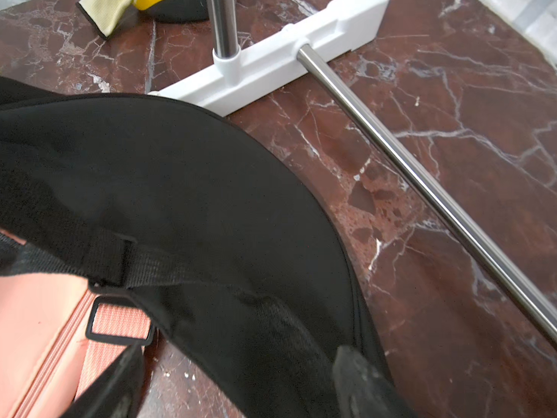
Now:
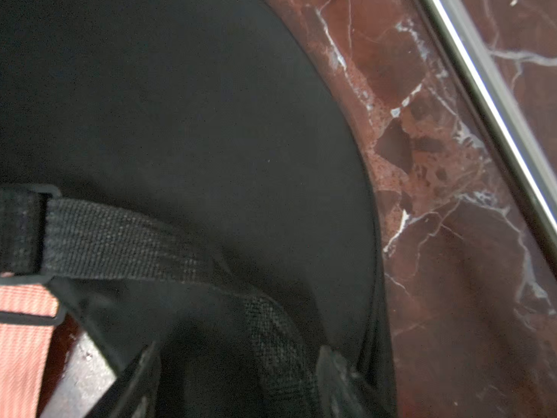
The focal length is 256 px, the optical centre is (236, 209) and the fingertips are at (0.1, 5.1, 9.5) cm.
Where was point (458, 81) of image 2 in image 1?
[385, 155]
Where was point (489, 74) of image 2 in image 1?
[400, 149]
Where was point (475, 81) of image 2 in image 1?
[393, 153]
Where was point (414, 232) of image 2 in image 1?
[388, 253]
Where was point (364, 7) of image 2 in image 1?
[323, 119]
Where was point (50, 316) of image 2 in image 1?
[144, 338]
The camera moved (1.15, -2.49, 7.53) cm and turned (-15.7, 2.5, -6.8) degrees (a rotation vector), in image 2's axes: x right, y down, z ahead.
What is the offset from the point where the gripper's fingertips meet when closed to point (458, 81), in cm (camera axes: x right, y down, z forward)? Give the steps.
Same point in image 1: (385, 155)
Lens distortion: small
Without the rotation = (385, 155) rotated by (15.7, -2.5, 6.8) degrees = (393, 97)
Parallax in x = 393 - 458 = -65 px
Pixels from centre = 393 - 236 = 157 px
Depth = (focal length * move right - pixels from centre * move ahead) / parallax = (256 * 1.15 - 157 * 7.53) / (-65) = (294.4 - 1182.21) / (-65) = -887.81 / (-65) = 13.7 cm
Right of the camera: about 11.9 cm
Down from the camera: about -6.3 cm
From the fingertips = (right, down, depth) - fingertips = (11.9, -6.3, 13.7) - (0.1, 5.1, 9.5) = (11.8, -11.4, 4.2) cm
Would the fingertips close on that exact spot? no
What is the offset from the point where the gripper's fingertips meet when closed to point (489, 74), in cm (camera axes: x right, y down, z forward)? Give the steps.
Same point in image 1: (400, 149)
Lens distortion: small
Without the rotation = (400, 149) rotated by (15.7, -2.5, 6.8) degrees = (410, 93)
Parallax in x = 410 - 489 = -79 px
Pixels from centre = 410 - 236 = 174 px
Depth = (focal length * move right - pixels from centre * move ahead) / parallax = (256 * 1.15 - 174 * 7.53) / (-79) = (294.4 - 1310.22) / (-79) = -1015.82 / (-79) = 12.9 cm
Right of the camera: about 12.8 cm
Down from the camera: about -6.3 cm
From the fingertips = (right, down, depth) - fingertips = (12.8, -6.3, 12.9) - (0.1, 5.1, 9.5) = (12.7, -11.4, 3.4) cm
Would the fingertips close on that exact spot? no
